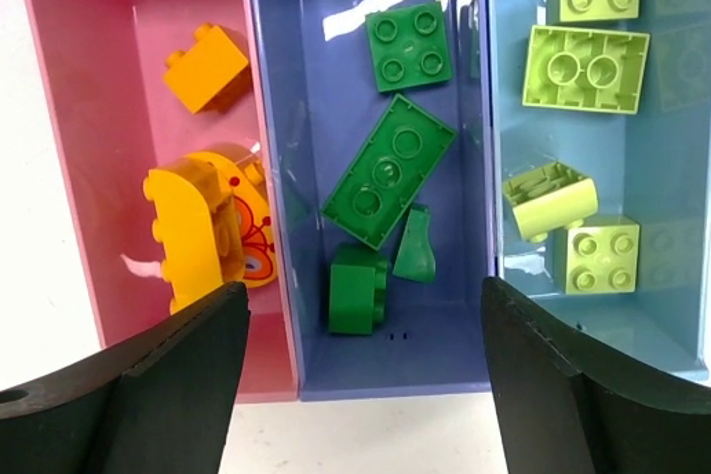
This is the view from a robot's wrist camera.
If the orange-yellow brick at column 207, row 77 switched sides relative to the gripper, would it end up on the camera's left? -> no
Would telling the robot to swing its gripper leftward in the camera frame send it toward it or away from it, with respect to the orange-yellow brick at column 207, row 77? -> toward it
